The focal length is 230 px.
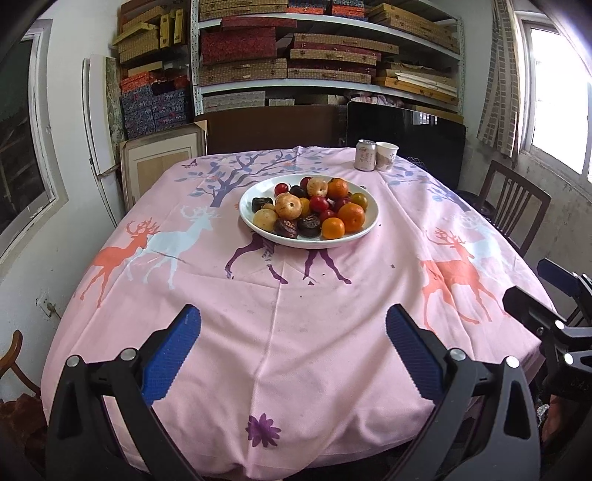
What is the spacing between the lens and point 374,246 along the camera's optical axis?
1.174 ft

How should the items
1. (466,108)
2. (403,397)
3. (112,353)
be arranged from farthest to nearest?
(466,108) > (112,353) > (403,397)

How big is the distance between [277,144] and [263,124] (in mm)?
157

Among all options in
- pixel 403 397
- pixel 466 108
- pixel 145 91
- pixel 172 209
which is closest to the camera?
pixel 403 397

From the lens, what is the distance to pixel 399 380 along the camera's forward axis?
172 millimetres

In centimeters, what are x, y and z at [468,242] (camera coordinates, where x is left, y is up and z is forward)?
(-35.3, 0.2, 35.8)

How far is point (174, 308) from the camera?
0.252 metres

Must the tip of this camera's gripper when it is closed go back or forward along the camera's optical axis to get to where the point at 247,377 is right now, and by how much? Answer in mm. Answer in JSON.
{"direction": "forward", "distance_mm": 55}

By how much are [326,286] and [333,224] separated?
0.101 metres

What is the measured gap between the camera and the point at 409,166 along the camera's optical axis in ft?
2.219

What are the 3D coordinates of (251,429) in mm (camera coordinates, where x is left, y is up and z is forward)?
(34, -153, 140)

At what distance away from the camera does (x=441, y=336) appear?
0.208m

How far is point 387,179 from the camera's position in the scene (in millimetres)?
588

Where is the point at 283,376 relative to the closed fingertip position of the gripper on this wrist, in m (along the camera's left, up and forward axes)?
(0.008, -0.084, 0.048)

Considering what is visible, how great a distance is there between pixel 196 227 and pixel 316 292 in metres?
0.253

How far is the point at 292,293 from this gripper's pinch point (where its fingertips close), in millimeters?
155

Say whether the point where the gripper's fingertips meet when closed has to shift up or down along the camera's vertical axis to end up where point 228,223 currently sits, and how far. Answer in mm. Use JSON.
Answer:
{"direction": "up", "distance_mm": 72}

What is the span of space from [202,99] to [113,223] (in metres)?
1.016

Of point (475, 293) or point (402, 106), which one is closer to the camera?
point (475, 293)

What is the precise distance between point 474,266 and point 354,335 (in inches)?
10.73

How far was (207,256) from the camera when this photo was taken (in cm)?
33.8

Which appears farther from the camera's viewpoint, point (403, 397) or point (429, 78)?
point (429, 78)

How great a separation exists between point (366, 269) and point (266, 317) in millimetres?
158

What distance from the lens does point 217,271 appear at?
31.2 centimetres

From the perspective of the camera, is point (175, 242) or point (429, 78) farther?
point (429, 78)

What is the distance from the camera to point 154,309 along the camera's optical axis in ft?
0.803

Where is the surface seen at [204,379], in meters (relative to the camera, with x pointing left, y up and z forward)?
(0.087, -0.132, 0.182)
